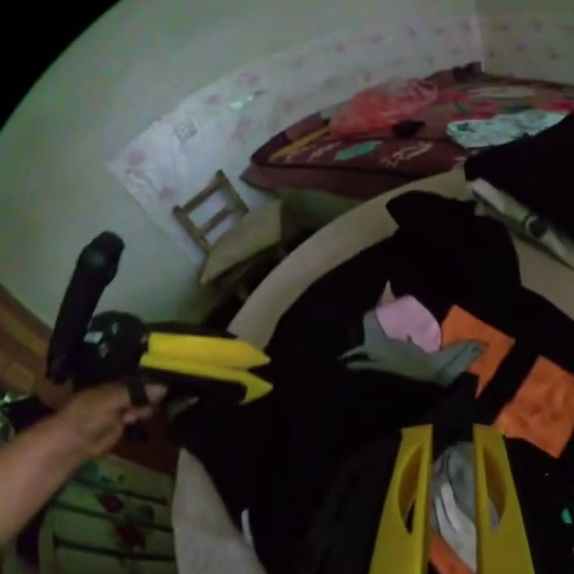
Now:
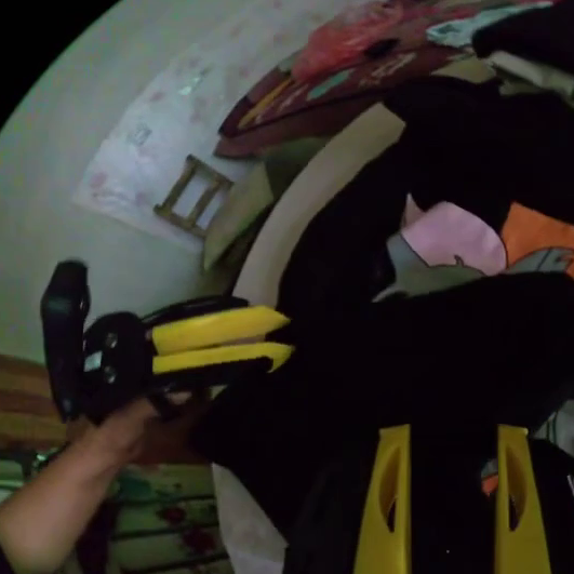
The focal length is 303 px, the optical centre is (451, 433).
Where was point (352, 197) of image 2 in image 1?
[347, 273]
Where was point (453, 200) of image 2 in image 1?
[415, 294]
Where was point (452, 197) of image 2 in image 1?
[415, 292]
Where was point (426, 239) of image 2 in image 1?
[391, 319]
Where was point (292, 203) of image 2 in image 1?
[300, 260]
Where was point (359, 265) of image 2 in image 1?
[340, 326]
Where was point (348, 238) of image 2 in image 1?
[337, 304]
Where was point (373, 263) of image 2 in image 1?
[349, 329]
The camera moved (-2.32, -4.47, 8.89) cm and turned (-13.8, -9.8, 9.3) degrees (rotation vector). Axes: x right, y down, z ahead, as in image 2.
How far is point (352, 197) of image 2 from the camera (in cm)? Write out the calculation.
In image 1: (347, 273)
Lens distortion: too large to triangulate
Depth ≈ 25.2 cm
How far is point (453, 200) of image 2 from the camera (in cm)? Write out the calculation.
In image 1: (415, 294)
Lens distortion: too large to triangulate
Depth ≈ 21.8 cm
